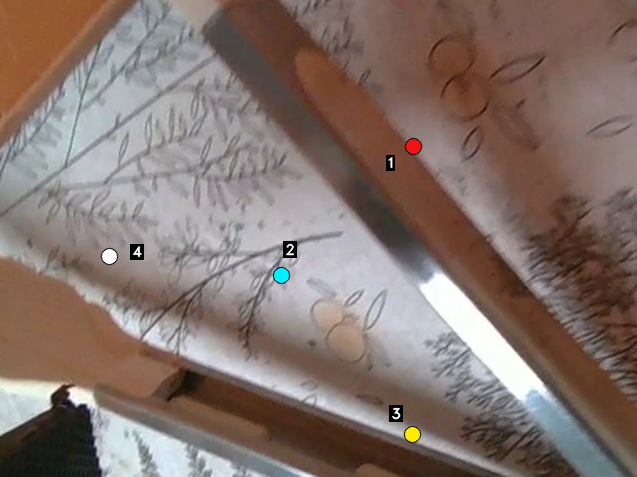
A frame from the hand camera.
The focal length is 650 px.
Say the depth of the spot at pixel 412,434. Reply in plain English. Seen from the camera, the spot at pixel 412,434 lies at a depth of 0.146 m.
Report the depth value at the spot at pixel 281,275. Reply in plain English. The range from the camera to the spot at pixel 281,275 is 0.153 m.
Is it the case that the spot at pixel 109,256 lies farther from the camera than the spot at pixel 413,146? Yes.
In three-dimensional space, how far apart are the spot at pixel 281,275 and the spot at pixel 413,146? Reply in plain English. The spot at pixel 413,146 lies at a distance from the spot at pixel 281,275 of about 0.045 m.
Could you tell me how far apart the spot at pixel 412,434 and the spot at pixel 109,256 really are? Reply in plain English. Measured in 3D, the distance from the spot at pixel 412,434 to the spot at pixel 109,256 is 0.091 m.
